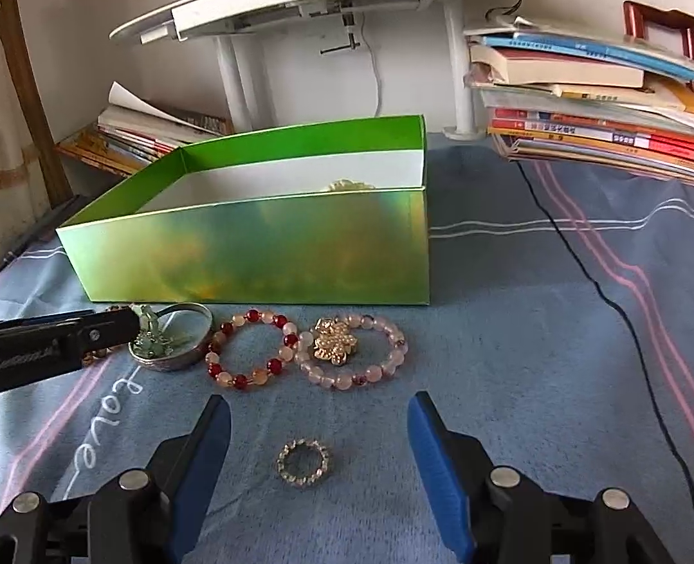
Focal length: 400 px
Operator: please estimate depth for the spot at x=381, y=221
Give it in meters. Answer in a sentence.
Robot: The spot at x=381, y=221 appears at a camera distance of 0.205 meters.
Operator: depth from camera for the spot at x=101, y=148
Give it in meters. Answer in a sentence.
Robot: The spot at x=101, y=148 lies at roughly 0.537 meters from the camera.
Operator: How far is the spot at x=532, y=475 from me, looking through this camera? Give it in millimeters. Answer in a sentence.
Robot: The distance between the lens and the spot at x=532, y=475 is 133 millimeters.
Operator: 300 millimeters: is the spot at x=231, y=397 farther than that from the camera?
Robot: no
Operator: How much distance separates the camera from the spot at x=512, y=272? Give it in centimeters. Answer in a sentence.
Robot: The estimated depth of the spot at x=512, y=272 from the camera is 24.9 centimeters.
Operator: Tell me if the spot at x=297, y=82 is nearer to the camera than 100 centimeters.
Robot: yes
